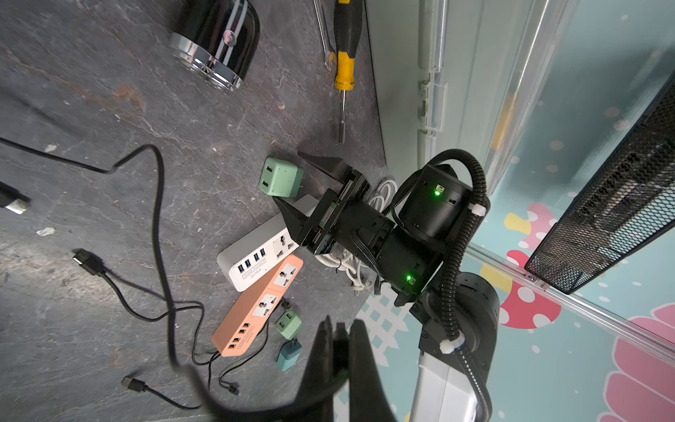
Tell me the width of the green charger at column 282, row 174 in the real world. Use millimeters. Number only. 51
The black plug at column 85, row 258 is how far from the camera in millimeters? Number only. 194
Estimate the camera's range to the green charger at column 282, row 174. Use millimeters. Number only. 290
